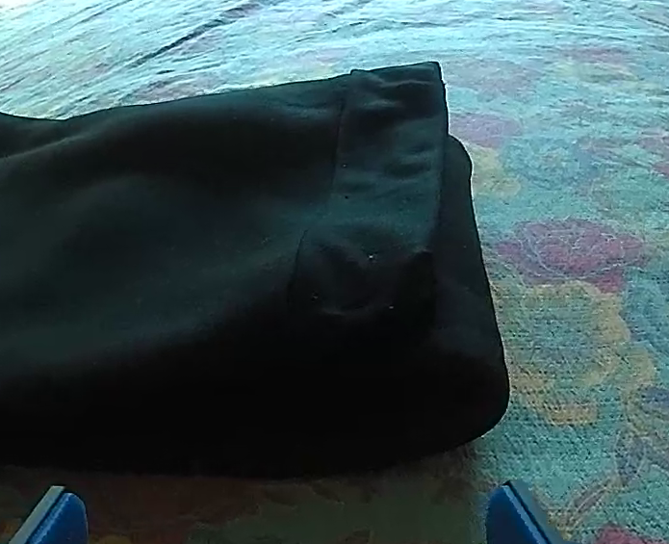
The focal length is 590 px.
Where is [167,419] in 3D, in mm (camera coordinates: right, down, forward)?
(-49, 43, 167)

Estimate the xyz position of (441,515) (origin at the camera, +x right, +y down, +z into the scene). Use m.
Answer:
(0.032, 0.070, 0.162)

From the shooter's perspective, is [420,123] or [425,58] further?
[425,58]

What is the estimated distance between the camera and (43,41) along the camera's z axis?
0.829 m

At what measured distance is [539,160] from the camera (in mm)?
320

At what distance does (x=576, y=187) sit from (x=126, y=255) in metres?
0.225

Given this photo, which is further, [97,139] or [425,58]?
[425,58]

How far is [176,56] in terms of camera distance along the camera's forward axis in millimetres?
578

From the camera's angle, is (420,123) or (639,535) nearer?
(639,535)

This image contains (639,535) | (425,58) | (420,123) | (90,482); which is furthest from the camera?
(425,58)

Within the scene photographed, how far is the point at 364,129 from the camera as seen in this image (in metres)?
0.233

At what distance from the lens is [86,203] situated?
236 mm

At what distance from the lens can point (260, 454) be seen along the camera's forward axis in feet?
0.574

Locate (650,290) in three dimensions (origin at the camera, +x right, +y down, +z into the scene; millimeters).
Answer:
(135, 5, 228)

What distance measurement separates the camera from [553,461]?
17.3cm

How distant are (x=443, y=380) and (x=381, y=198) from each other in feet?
0.214

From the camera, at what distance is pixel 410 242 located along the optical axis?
0.167 m

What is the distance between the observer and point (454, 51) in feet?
1.569

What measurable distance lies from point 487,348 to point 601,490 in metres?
0.060

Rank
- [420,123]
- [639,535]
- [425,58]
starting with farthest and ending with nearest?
[425,58], [420,123], [639,535]

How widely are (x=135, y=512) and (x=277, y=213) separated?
11.4 centimetres

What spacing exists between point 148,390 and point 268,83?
1.171 feet

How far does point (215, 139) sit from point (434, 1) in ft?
1.638
